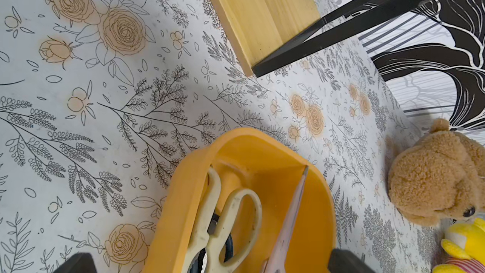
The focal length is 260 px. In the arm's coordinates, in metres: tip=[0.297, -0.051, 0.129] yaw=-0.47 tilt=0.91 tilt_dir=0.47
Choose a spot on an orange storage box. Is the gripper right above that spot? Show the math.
Orange storage box: pixel (254, 162)
Spot straight below the gripper: (110, 222)
Error right in the image ≈ 0.127 m
Error up in the image ≈ 0.044 m
Image right, in the arm's axes = (cos(yaw), sin(yaw)) = (cos(-0.47), sin(-0.47)) = (0.892, -0.453)
Image up, in the arm's axes = (-sin(yaw), cos(yaw)) = (0.453, 0.892)
Move = error right * image right + error up * image up = 0.127 * (0.892, -0.453) + 0.044 * (0.453, 0.892) = (0.133, -0.018) m
Goal = tip + move = (0.297, -0.051) + (0.133, -0.018) = (0.430, -0.069) m
Distance to move = sqrt(0.133^2 + (-0.018)^2) = 0.134 m
Lined up (within 0.02 m)? 0.134 >= 0.02, so no
